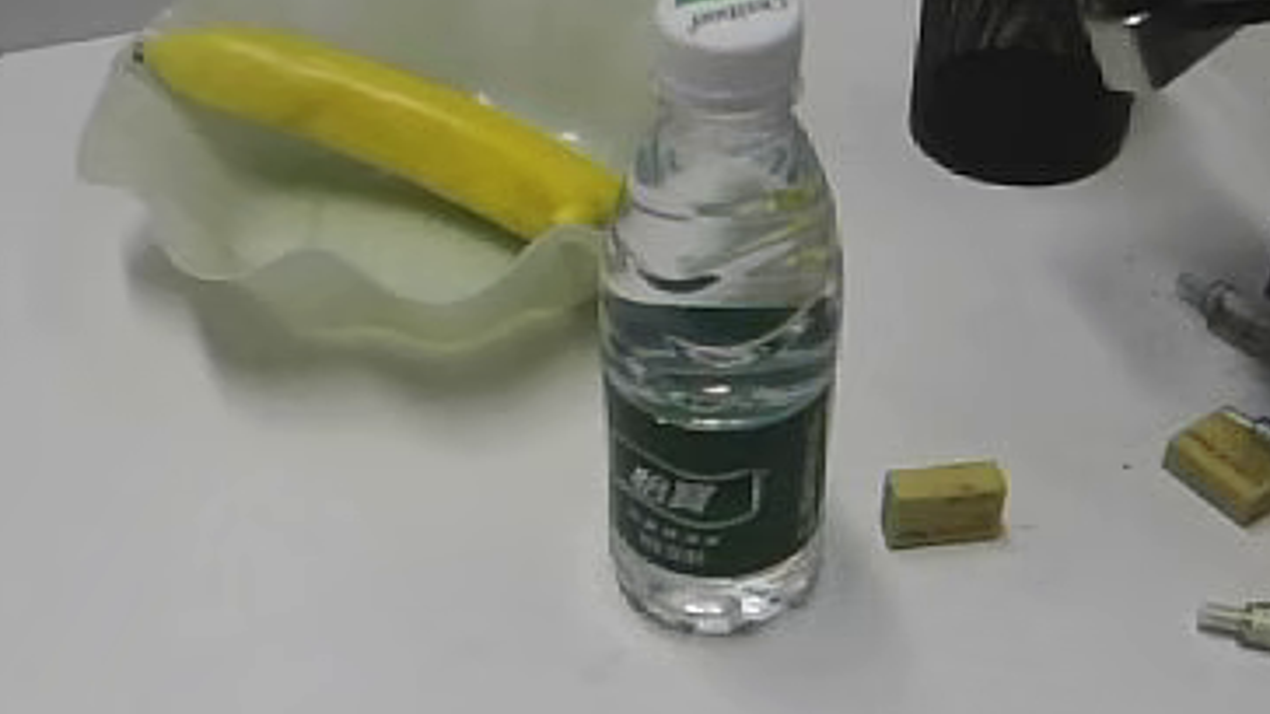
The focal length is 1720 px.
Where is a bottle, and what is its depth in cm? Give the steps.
Position in the image: (718, 323)
Edge pixels: (600, 306), (841, 306)
Size in the image = 841 - 600 = 241 px
Physical size ≈ 5.6 cm
Depth = focal length * physical size / size in the image = 1720 * 5.6 / 241 = 40.0 cm
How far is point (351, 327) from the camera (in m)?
0.531
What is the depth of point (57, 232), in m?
0.594
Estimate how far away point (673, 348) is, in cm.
39.7
